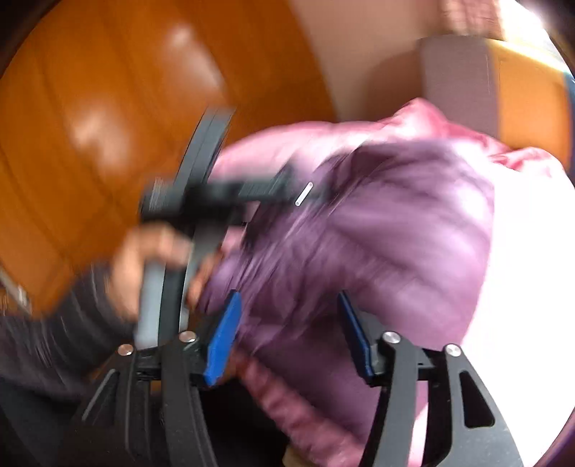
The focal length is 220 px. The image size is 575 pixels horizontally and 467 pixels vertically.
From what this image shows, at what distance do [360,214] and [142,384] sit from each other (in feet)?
0.583

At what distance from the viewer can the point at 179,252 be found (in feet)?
0.507

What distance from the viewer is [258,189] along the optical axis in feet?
0.515

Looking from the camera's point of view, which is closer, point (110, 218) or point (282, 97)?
point (110, 218)

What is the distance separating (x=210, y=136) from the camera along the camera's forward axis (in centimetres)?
17.9

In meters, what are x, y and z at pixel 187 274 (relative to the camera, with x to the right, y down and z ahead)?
(-0.085, 0.030, 0.173)

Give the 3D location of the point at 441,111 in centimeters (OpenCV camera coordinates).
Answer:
(64.6, -54.1, 63.4)

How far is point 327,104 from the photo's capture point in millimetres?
1375

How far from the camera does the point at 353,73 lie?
105.8 centimetres

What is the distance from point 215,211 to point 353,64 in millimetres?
1452

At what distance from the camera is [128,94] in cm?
64.0

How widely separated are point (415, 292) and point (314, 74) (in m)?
1.594

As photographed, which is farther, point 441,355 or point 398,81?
point 398,81

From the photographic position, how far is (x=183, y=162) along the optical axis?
166mm

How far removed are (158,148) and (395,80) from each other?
1326 millimetres

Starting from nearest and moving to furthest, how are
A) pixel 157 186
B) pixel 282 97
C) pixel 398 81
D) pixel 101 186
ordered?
pixel 157 186 < pixel 101 186 < pixel 398 81 < pixel 282 97

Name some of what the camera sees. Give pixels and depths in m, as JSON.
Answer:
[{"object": "jacket", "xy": [377, 234], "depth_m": 0.153}]

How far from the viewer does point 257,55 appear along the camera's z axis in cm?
93.0
